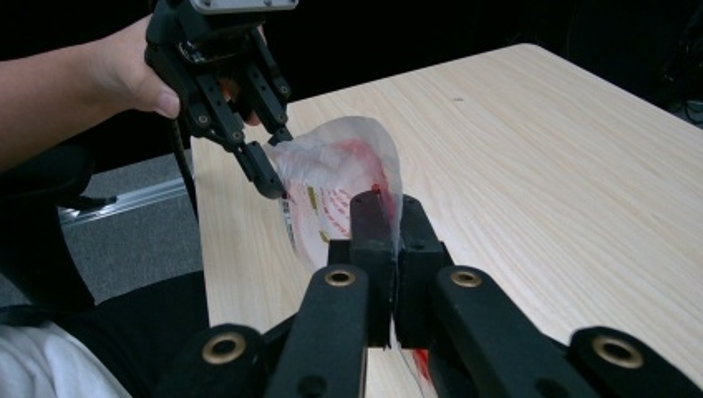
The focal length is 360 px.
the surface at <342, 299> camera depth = 6.6 centimeters
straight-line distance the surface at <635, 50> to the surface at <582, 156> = 124.1 centimeters
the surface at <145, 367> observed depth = 35.0 centimeters
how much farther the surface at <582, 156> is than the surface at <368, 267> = 33.8 centimeters
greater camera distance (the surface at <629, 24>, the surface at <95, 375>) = the surface at <629, 24>
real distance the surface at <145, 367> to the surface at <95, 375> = 4.1 centimeters
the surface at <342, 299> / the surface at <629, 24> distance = 165.3 centimeters
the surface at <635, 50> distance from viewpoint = 128.2 centimeters
